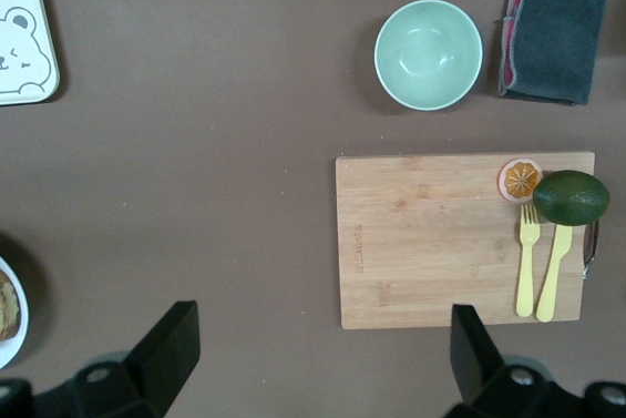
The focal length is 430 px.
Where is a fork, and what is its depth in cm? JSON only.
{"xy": [530, 231], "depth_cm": 55.3}
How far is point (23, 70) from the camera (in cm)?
51.9
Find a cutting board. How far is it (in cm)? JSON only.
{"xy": [429, 231], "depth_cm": 55.9}
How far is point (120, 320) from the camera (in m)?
0.59
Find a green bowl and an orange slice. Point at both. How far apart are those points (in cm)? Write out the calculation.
Green bowl: at (429, 46), depth ≈ 50.9 cm
Orange slice: at (521, 175), depth ≈ 54.1 cm
Offset across the image ≈ 19.7 cm
Depth offset = 54.1 - 50.9 = 3.2 cm
Straight-line distance = √(offset across the image² + depth offset²) = √(19.7² + 3.2²) = 20.0 cm
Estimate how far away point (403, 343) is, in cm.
60.5
